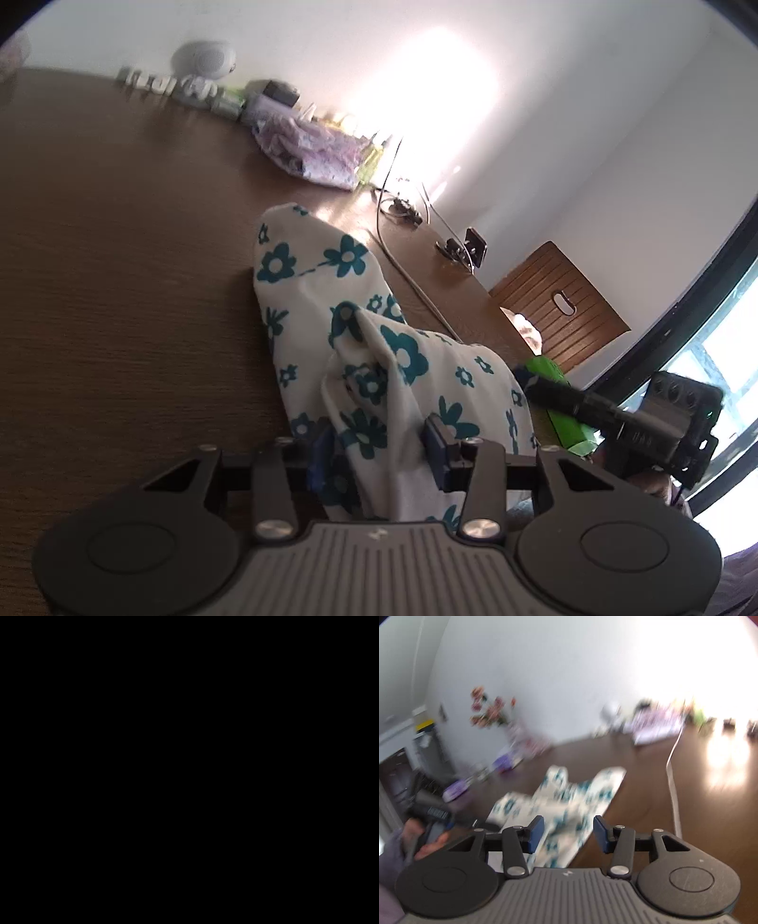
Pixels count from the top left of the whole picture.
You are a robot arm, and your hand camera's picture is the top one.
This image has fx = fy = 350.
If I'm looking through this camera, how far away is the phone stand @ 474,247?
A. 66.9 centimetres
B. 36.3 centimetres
A.
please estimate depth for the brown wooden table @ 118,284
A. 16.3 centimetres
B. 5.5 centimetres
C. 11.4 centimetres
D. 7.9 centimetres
A.
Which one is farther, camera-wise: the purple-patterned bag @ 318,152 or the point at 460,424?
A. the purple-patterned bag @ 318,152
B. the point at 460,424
A.
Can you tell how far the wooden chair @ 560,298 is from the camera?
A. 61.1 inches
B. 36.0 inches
B.
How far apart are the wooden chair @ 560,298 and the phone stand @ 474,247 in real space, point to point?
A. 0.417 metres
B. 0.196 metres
A.
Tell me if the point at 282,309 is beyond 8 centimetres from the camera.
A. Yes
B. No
A.
